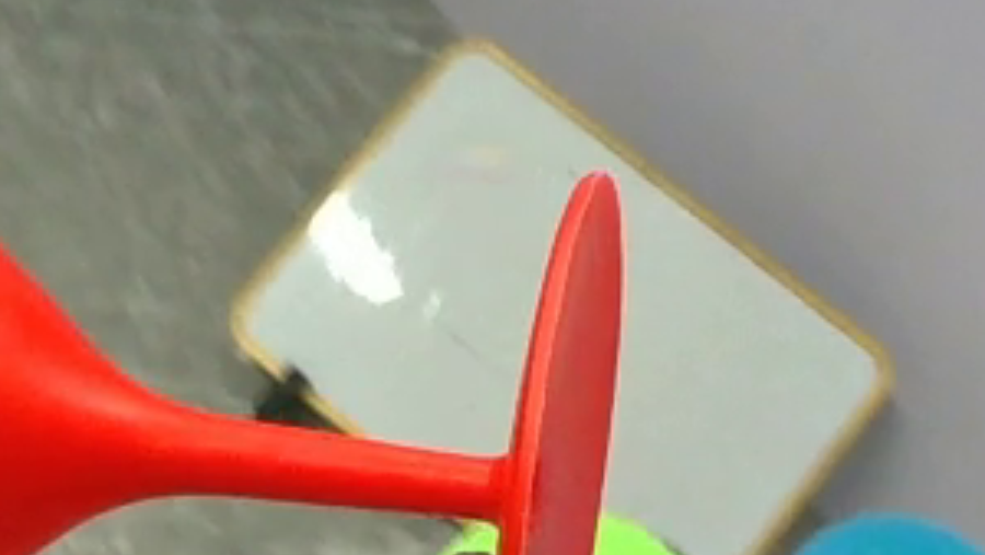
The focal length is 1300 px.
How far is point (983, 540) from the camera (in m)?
0.713
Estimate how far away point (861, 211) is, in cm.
70.2
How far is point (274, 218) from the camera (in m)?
0.766
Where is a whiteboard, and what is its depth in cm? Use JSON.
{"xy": [398, 293], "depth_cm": 68.6}
